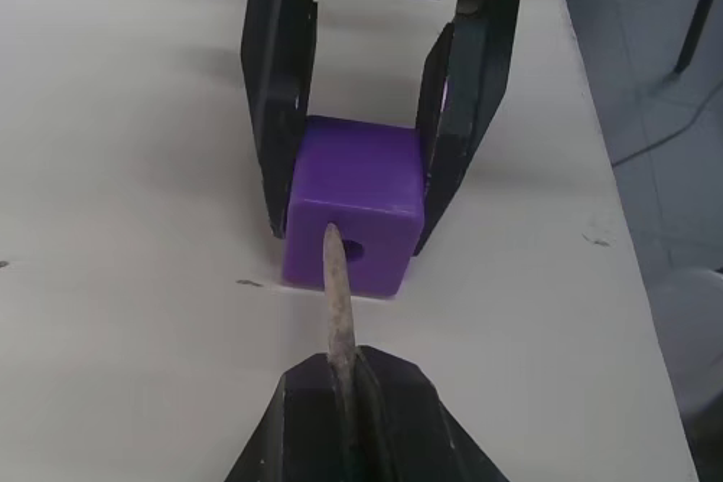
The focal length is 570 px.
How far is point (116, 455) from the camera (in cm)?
11.4
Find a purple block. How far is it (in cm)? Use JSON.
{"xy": [358, 181], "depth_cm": 12.3}
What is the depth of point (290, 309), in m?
0.136
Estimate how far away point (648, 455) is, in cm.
12.5
